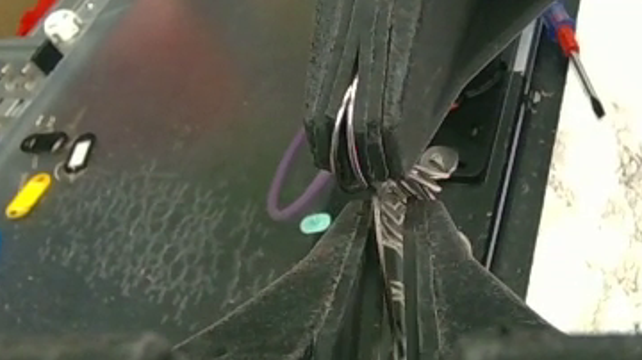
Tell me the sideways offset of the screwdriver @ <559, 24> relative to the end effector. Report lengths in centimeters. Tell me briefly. The off-center distance of the screwdriver @ <559, 24> from the gripper centerline is 11.3 cm right.
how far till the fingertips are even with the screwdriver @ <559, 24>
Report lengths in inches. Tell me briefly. The approach depth from the fingertips to the screwdriver @ <559, 24> is about 13.5 in.
